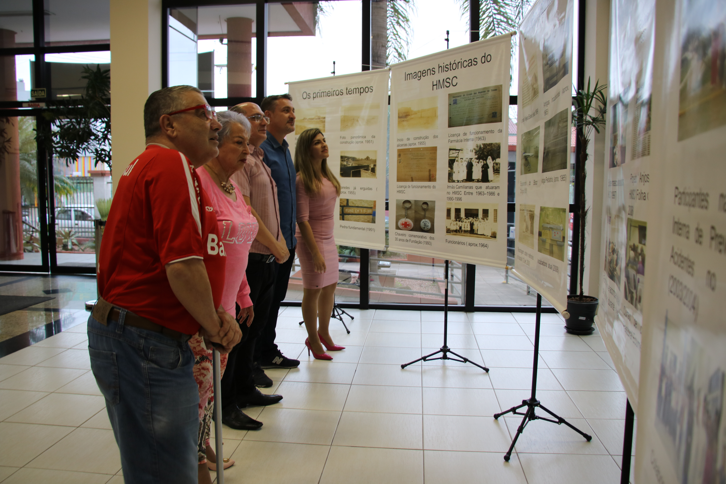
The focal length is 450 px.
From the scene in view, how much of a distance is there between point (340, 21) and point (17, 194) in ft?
18.3

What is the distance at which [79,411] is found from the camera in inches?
104

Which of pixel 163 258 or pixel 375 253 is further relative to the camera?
pixel 375 253

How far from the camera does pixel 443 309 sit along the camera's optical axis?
4906 mm

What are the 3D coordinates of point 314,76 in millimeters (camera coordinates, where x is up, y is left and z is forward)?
(1839, 540, 4969)

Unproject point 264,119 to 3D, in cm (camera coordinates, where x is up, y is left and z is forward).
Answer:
(69, 55, 252)

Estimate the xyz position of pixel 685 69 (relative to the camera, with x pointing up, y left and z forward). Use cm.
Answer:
(21, -39, 54)

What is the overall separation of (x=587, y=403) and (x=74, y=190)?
721 cm

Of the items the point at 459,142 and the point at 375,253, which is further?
the point at 375,253

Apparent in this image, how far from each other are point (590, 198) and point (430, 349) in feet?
7.34

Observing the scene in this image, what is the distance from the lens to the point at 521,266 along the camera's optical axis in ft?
8.09

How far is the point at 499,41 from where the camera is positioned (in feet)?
9.22

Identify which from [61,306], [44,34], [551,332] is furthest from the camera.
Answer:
[44,34]

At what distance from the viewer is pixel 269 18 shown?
16.7ft

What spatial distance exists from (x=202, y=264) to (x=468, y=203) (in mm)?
2231

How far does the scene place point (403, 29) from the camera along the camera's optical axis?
485 cm

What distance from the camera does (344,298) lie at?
5160 mm

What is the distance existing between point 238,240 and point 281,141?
1420mm

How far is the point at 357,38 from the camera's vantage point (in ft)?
16.1

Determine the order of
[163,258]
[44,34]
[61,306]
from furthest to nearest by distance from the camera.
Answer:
1. [44,34]
2. [61,306]
3. [163,258]

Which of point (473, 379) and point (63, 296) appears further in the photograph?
point (63, 296)

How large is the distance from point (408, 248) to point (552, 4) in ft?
6.51

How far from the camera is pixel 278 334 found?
412 centimetres
